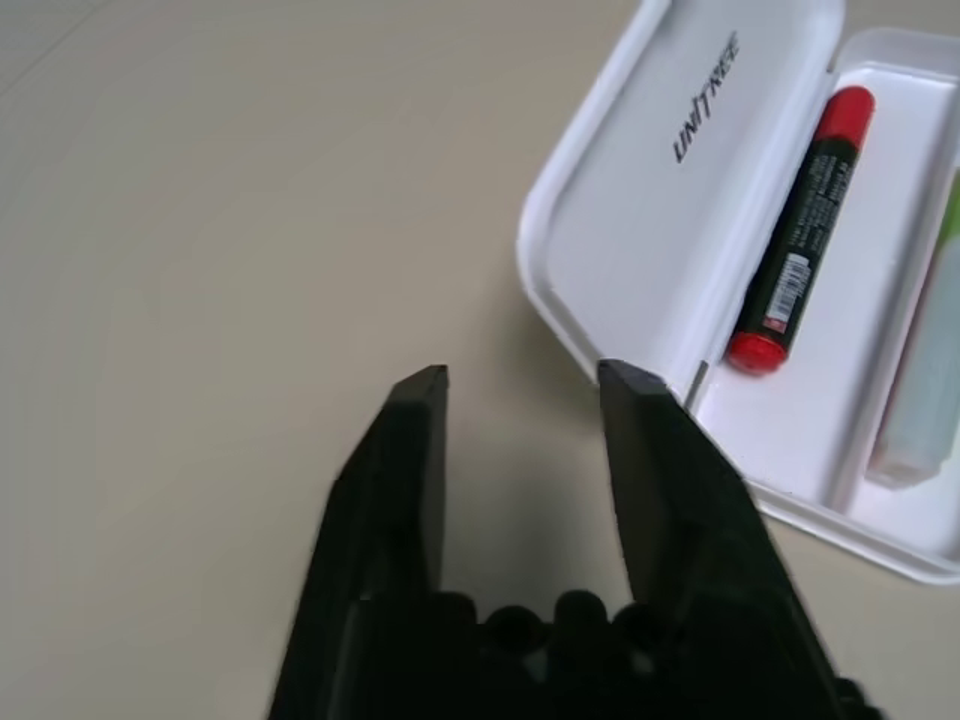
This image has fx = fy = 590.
Prompt: How far should the jaws open to grab the marker located at <777, 293>? Answer in cm. Return JSON.
Response: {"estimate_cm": 1.7}

Prompt: The marker located at <777, 293> is how far from the camera? Answer in cm. Return JSON.
Response: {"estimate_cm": 18.7}

Prompt: Give me the depth of the case located at <654, 203>. Answer in cm. Return JSON.
Response: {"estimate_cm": 16.6}

